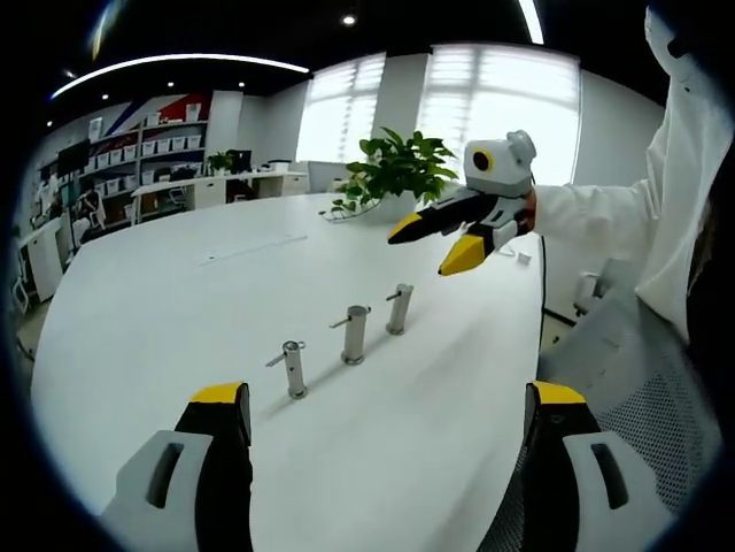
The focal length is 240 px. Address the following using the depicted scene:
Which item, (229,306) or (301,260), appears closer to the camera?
(229,306)

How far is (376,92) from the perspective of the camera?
2590mm

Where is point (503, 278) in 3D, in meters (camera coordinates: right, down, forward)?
(0.305, -0.006, 0.562)

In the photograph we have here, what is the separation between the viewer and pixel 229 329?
25.8 centimetres

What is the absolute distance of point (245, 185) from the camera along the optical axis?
3.286 m

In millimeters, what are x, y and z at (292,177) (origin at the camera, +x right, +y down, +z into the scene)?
(-1228, -1405, 2939)

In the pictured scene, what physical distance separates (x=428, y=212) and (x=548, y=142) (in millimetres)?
2438

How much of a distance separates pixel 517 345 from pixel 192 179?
3.217 metres

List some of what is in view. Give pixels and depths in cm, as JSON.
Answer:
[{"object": "potted plant", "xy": [396, 167], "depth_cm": 77.7}, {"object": "pins", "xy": [354, 334], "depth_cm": 23.8}]

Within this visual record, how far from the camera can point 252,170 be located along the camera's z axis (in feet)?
10.081

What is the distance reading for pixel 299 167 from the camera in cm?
376.7

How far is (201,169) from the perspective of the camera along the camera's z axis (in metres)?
3.534

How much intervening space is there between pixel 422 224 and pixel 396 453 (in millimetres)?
221

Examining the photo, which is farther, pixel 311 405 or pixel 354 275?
pixel 354 275

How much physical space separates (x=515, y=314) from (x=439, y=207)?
0.911 feet

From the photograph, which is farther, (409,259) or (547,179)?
(547,179)

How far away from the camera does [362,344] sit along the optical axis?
0.822 feet

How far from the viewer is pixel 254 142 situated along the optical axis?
4331 millimetres
